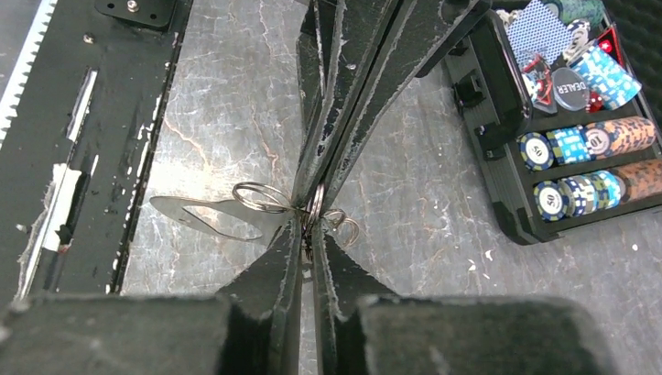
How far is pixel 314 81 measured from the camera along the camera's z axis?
0.16m

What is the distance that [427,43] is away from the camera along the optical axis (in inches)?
4.67

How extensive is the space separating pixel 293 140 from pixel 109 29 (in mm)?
208

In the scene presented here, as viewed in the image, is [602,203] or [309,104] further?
[602,203]

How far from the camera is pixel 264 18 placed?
423mm

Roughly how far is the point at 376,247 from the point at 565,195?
19.5 centimetres

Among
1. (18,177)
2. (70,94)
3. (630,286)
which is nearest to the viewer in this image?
(18,177)

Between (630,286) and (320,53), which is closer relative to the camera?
(320,53)

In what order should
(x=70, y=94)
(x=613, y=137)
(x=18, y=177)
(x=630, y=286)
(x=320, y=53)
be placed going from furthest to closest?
(x=630, y=286) > (x=613, y=137) > (x=70, y=94) > (x=18, y=177) > (x=320, y=53)

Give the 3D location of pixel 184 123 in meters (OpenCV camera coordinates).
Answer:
(-0.140, -0.061, 0.370)

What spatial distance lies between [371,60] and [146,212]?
0.29m

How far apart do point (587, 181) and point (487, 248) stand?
0.12 meters

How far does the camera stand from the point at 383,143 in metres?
0.42

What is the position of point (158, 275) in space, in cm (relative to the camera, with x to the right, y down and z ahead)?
(-14.7, 7.5, 33.1)

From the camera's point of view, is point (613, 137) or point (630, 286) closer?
point (613, 137)

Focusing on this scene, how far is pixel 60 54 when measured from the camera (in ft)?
1.14

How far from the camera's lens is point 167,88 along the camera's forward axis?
37.3 cm

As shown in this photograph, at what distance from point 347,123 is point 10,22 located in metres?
0.39

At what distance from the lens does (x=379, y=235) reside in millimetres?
397

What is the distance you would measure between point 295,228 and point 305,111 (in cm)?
5.2

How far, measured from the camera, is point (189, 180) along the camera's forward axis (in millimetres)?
358

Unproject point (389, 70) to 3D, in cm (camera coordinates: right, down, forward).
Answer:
(1.8, -3.6, 12.2)

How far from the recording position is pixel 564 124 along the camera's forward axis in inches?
16.87
